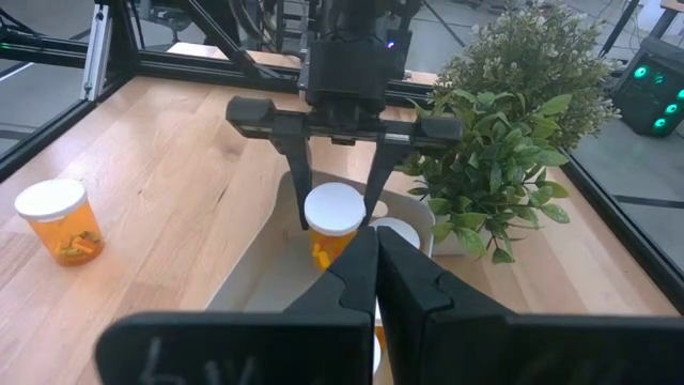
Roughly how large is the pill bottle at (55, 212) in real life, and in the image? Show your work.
Actual size ≈ 7.6 cm
Edge pixels: (44, 182), (74, 264)
Size in pixels = √((74 − 44)² + (264 − 182)²) = 87 px
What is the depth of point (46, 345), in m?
0.260
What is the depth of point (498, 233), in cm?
30.4
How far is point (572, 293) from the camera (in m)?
0.358
